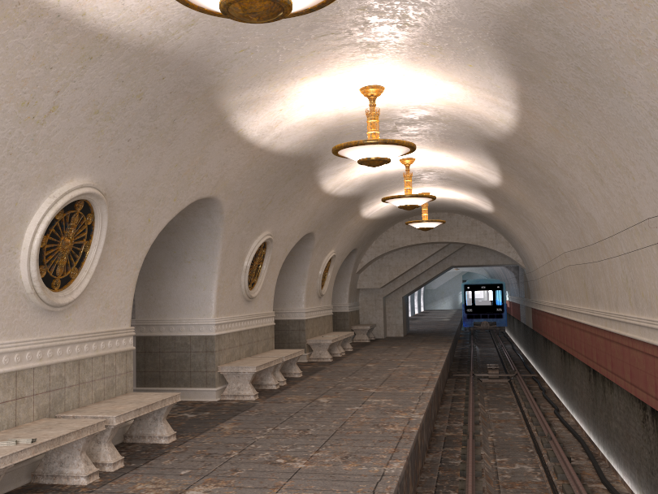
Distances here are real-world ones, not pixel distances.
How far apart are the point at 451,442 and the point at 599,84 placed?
8195 mm

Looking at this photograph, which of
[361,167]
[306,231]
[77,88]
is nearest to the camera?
[77,88]

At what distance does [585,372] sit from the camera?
42.4ft

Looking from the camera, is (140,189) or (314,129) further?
(314,129)

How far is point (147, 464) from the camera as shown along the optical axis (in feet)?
22.1

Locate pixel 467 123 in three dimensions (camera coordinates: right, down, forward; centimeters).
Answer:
(188, -167, 982)

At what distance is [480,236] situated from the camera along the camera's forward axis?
883 inches

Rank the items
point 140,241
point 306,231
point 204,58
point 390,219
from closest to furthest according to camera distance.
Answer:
point 204,58, point 140,241, point 306,231, point 390,219

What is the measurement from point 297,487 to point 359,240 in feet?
49.2

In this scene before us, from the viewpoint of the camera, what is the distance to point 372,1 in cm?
603

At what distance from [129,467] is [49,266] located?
78.3 inches

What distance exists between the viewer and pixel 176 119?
23.5ft

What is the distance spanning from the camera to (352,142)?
8207mm

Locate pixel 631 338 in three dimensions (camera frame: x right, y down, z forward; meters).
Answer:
(3.52, 1.06, 8.52)

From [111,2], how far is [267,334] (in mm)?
9204

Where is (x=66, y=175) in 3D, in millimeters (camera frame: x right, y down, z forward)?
(-2288, -619, 6199)

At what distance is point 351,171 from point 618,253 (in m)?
5.84

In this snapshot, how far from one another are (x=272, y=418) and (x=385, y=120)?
4.42 meters

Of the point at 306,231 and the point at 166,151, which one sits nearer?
the point at 166,151

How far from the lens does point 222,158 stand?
882 cm

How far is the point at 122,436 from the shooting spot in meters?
7.84

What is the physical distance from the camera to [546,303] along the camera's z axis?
17935 millimetres
